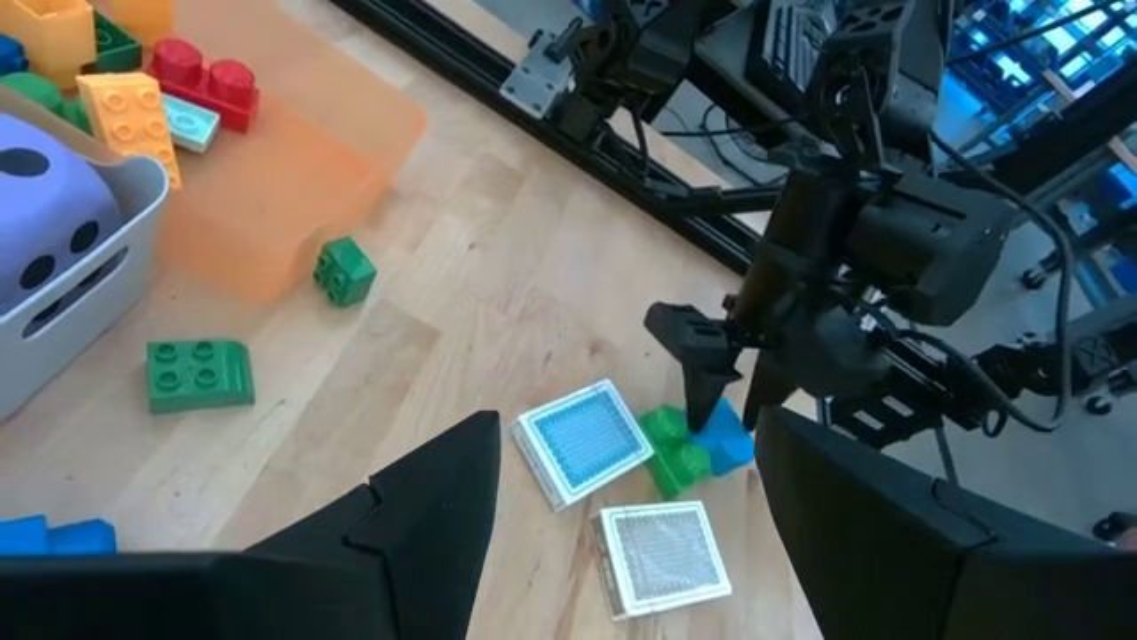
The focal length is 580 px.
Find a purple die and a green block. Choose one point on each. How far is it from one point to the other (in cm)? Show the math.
Purple die: at (61, 214), depth: about 24.3 cm
Green block: at (199, 374), depth: about 29.0 cm
Offset across the image: about 7.8 cm
Depth offset = 29.0 - 24.3 = 4.7 cm
Distance = sqrt(offset across the image^2 + depth offset^2) = sqrt(7.8^2 + 4.7^2) = 9.1 cm
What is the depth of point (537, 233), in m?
0.517
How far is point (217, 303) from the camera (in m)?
0.336
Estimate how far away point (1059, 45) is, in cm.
403.9
